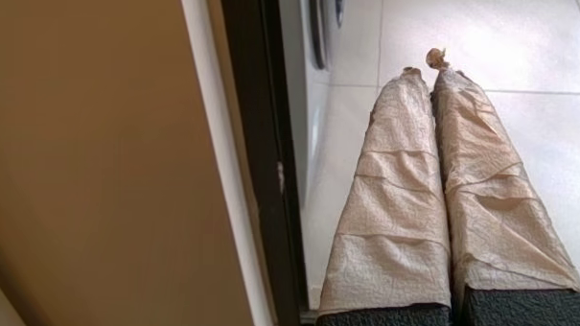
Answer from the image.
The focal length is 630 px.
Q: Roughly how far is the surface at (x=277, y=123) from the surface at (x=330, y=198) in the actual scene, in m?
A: ~0.70 m
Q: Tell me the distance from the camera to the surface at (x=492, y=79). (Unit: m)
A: ~1.54 m
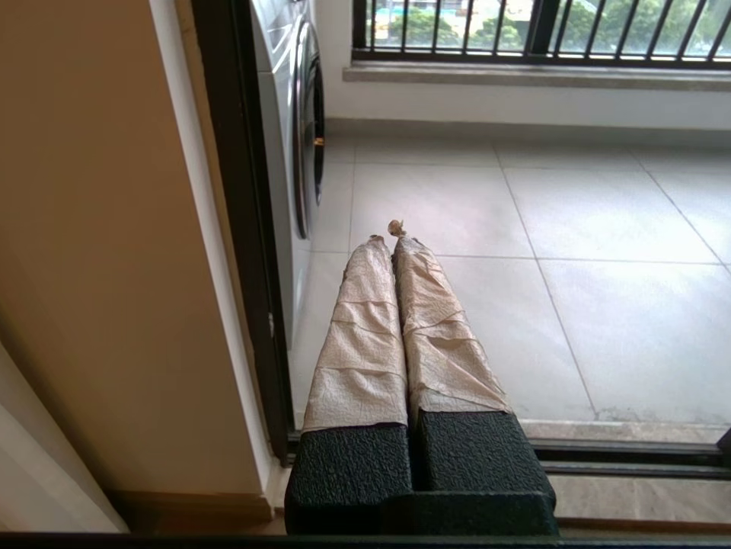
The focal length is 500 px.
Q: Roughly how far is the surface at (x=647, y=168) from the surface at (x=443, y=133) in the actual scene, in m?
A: ~0.80 m
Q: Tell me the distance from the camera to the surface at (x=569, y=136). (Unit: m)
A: ~2.10 m
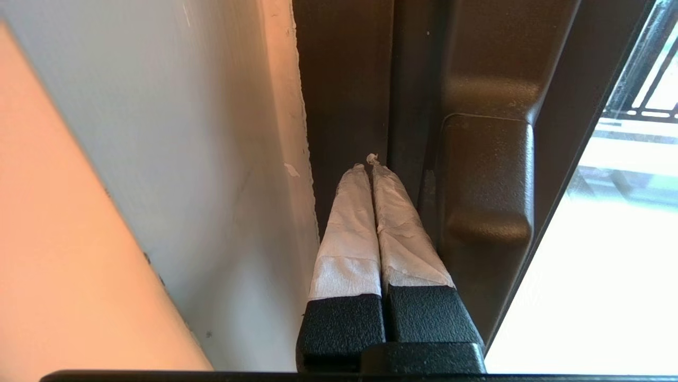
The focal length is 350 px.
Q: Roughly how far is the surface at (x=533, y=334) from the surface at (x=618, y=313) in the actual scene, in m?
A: ~0.31 m
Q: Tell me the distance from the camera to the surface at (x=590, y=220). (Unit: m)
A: ~1.43 m
